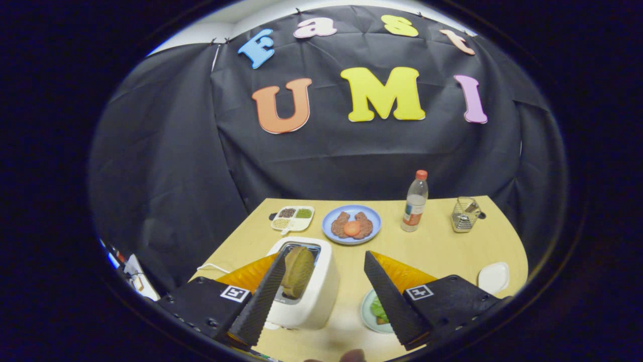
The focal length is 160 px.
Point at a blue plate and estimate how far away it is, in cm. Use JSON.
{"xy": [351, 209], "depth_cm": 63.0}
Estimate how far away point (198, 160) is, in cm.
63.8
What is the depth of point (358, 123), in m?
0.683
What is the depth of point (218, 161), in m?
0.755
